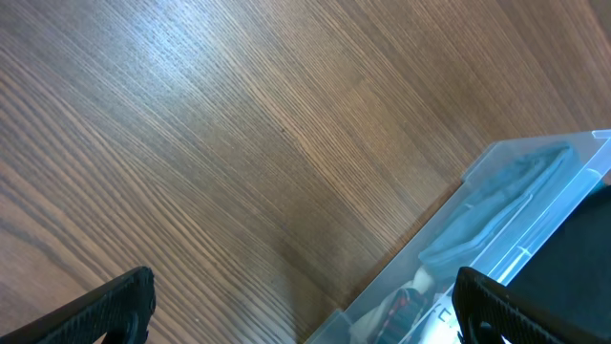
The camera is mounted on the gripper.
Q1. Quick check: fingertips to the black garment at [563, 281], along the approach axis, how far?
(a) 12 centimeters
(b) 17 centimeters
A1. (a)

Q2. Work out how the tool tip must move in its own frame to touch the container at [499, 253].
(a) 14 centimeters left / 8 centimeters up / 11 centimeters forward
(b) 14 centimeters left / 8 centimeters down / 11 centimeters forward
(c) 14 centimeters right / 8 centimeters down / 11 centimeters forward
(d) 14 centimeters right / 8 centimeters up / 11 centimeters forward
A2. (c)

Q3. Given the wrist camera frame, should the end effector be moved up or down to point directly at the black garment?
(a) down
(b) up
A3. (a)

